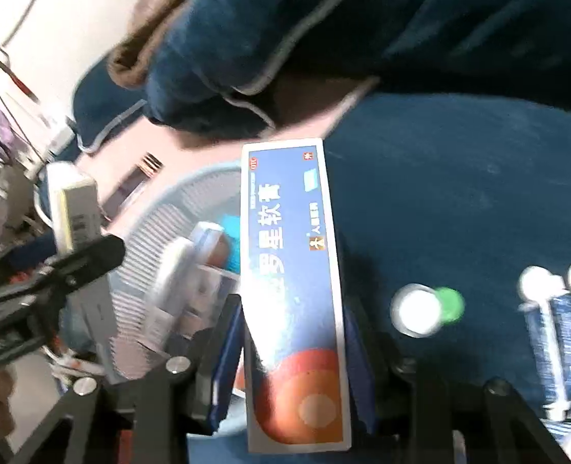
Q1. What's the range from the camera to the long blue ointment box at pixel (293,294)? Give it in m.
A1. Approx. 0.118 m

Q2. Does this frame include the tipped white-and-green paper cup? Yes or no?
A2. No

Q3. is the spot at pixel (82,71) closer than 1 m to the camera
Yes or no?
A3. Yes

